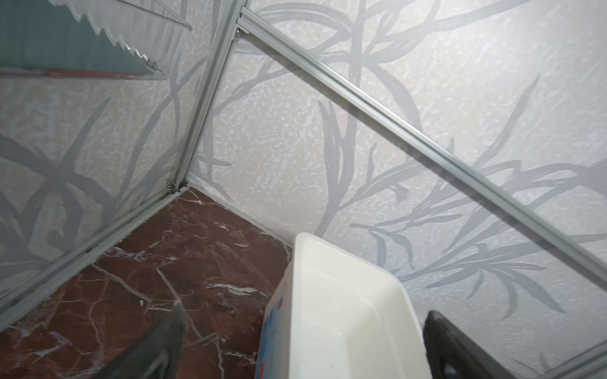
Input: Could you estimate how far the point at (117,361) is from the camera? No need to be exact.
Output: 7 centimetres
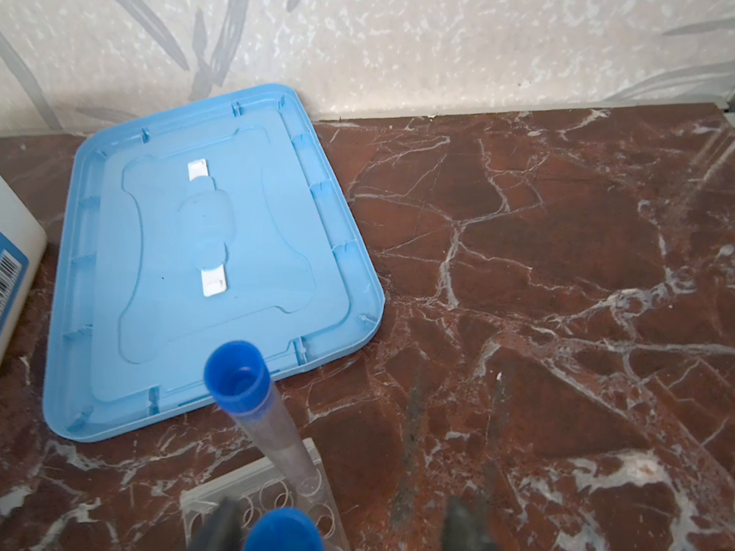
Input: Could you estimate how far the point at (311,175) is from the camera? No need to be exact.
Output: 37 centimetres
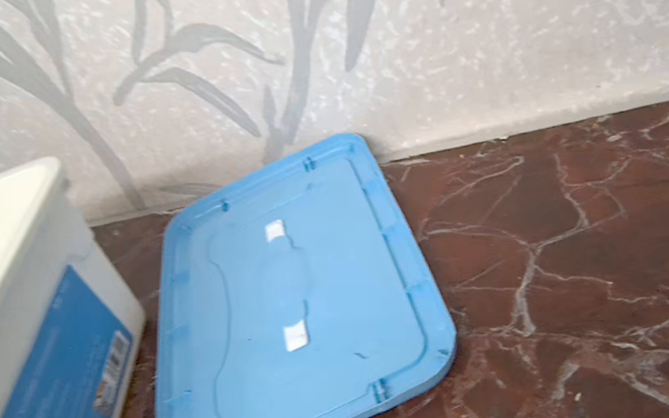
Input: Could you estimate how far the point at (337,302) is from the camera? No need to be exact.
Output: 48 centimetres
